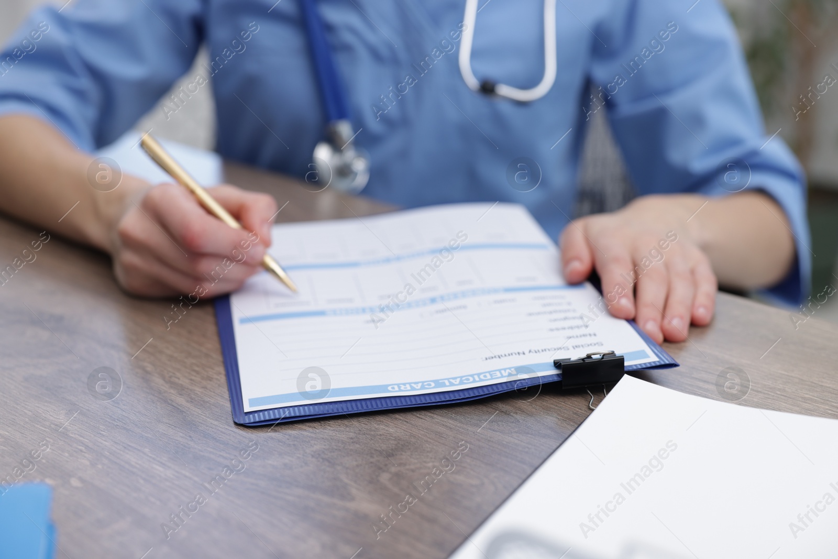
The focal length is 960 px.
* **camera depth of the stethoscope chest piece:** 70.8 cm
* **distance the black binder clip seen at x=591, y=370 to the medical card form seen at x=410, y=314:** 10.4 cm
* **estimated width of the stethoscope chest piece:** 3.9 cm
